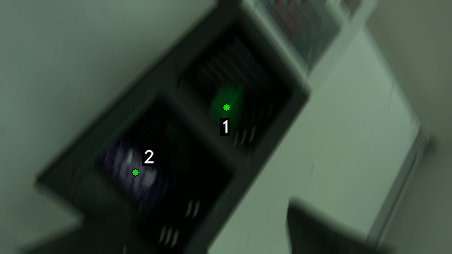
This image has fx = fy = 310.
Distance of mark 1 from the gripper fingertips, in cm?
It measures 14.0 cm.
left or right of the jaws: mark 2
Left.
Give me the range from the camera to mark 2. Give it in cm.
It's about 26.5 cm away.
